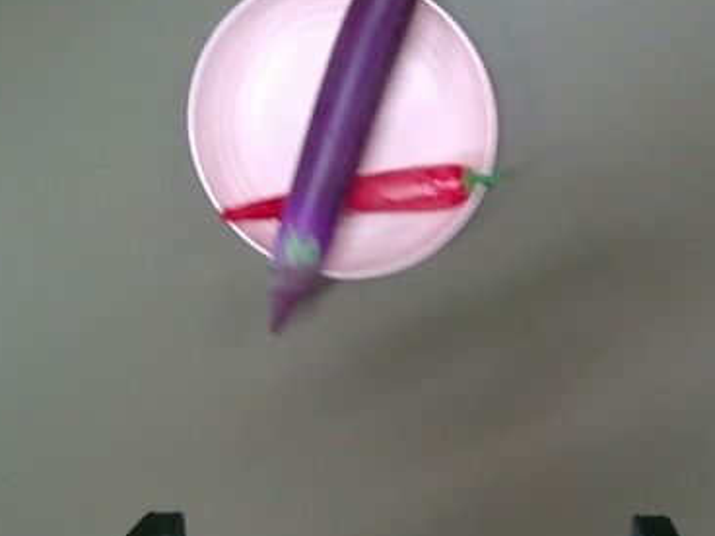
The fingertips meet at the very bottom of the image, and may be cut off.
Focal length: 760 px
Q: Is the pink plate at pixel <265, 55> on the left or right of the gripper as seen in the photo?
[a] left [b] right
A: a
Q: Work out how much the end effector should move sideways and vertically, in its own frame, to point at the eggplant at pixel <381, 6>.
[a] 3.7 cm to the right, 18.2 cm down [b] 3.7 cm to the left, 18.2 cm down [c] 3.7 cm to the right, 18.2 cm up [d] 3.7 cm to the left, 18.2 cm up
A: d
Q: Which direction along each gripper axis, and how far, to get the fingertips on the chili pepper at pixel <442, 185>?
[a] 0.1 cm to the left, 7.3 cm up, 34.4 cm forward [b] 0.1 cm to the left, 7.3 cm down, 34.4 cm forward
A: a
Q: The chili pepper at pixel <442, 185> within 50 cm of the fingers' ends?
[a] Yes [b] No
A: a
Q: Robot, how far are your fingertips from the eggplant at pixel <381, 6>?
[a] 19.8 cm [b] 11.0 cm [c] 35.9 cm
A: c
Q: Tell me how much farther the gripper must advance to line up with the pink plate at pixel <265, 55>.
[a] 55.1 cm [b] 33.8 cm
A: b
